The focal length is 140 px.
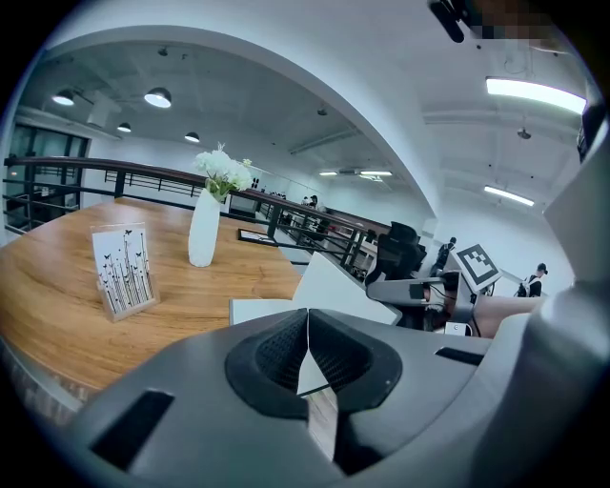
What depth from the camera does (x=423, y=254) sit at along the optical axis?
12.467 feet

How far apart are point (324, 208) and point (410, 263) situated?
4.786 m

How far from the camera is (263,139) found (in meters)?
4.763

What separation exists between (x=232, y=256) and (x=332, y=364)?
1.562 feet

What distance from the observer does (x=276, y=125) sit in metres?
3.884

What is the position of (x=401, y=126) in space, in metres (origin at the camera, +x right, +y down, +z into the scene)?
(1.444, -1.739, 1.596)

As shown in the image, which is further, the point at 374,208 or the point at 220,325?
the point at 374,208

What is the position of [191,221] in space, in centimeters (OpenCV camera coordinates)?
(-58.6, -9.9, 61.8)

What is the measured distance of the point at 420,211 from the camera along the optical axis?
154.24 inches

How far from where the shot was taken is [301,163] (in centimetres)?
553.9

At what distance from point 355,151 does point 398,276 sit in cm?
437.7

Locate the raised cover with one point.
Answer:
(339,291)

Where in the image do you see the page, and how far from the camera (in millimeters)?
[259,311], 283 millimeters

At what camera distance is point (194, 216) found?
0.304m

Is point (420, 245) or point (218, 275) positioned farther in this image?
point (420, 245)

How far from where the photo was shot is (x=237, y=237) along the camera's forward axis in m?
0.651

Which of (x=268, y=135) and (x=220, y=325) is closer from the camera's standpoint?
(x=220, y=325)

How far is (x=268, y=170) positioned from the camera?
524.3 cm

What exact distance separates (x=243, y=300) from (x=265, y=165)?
233.77 inches
